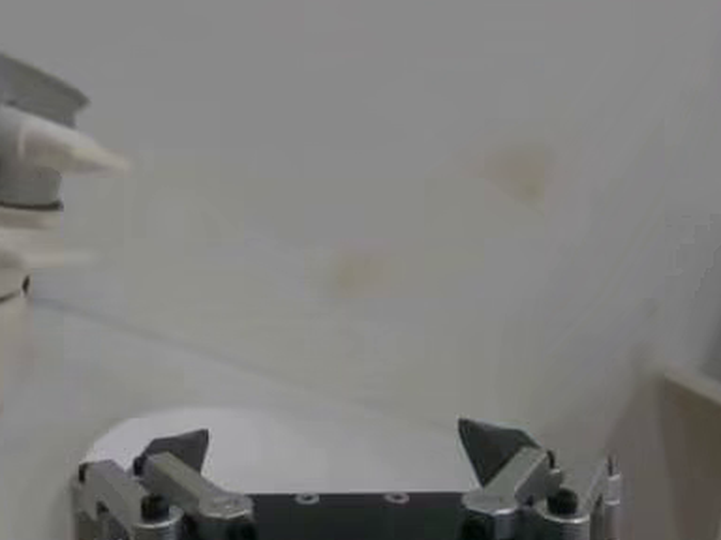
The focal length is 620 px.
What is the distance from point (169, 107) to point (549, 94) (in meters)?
0.43

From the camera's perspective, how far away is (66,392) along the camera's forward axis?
1.547 feet

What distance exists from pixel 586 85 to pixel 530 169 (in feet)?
0.37

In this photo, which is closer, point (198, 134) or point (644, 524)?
point (198, 134)

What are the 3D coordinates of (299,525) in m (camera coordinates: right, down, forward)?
(-0.015, 0.064, 0.151)

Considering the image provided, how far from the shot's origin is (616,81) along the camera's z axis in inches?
29.27

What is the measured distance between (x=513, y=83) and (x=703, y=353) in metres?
0.41

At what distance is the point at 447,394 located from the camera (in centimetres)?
76.0

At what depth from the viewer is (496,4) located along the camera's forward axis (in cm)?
71.2

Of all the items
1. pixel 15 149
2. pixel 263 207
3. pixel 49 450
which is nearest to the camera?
pixel 15 149

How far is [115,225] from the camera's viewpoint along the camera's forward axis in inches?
26.69

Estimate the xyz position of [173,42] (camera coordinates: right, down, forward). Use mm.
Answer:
(-207, -251, 676)

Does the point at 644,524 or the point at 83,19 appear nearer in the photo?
the point at 83,19

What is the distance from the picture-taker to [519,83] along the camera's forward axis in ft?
2.38

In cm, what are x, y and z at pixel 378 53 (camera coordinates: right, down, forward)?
(1.8, -23.9, 69.9)

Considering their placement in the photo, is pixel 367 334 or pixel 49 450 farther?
pixel 367 334

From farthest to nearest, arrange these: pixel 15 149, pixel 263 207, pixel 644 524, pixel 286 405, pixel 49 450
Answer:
1. pixel 644 524
2. pixel 263 207
3. pixel 286 405
4. pixel 49 450
5. pixel 15 149

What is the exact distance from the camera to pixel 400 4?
27.42 inches

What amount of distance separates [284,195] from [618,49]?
0.42 metres

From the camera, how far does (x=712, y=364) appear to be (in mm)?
810

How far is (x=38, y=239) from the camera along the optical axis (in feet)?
1.07

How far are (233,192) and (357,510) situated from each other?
573mm

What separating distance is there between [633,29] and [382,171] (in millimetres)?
330
